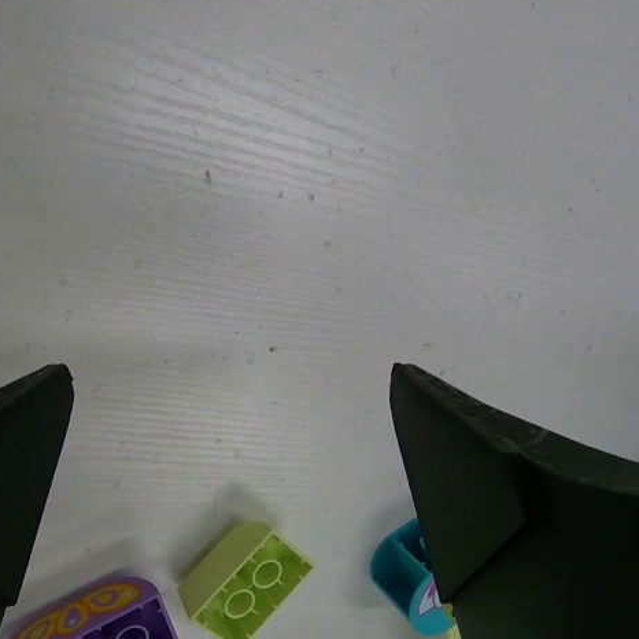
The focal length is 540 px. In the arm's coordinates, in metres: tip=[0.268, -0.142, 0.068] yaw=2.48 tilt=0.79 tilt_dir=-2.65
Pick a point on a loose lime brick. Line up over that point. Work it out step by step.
Loose lime brick: at (247, 575)
Where the gripper would land: (173, 334)
Error right in the image ≈ 0.024 m
Error up in the image ≈ -0.099 m
Image right, in the arm's axes = (cos(yaw), sin(yaw)) = (cos(2.48), sin(2.48)) = (-0.789, 0.614)
Image up, in the arm's axes = (-sin(yaw), cos(yaw)) = (-0.614, -0.789)
Move = error right · image right + error up · image up = 0.024 · (-0.789, 0.614) + (-0.099) · (-0.614, -0.789) = (0.042, 0.093) m
Target = tip + move = (0.268, -0.142) + (0.042, 0.093) = (0.310, -0.049) m
Distance to move = √(0.042² + 0.093²) = 0.102 m
Already lined up (within 0.02 m)? 0.102 ≥ 0.02, so no
